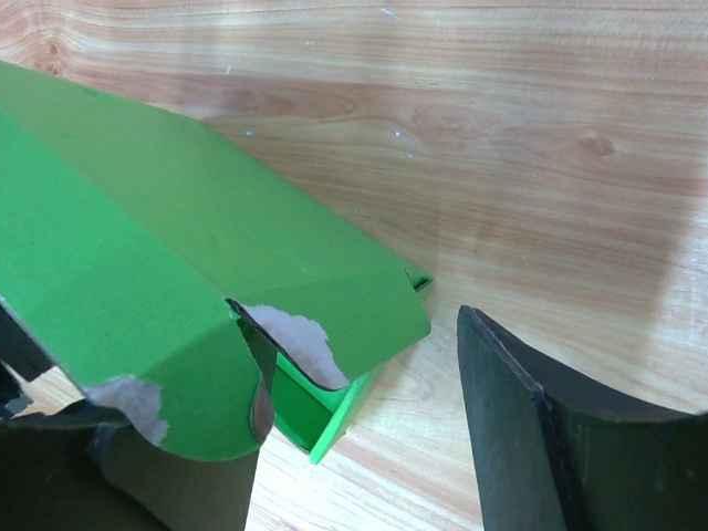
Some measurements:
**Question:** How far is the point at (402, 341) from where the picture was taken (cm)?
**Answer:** 13.6

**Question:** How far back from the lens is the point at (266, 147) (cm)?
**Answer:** 19.6

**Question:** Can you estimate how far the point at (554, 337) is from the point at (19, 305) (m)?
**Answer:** 0.140

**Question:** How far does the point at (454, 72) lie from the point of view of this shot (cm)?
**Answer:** 15.1

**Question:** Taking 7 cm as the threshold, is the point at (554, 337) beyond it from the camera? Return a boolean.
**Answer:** True

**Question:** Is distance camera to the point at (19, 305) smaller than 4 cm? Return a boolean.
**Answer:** False

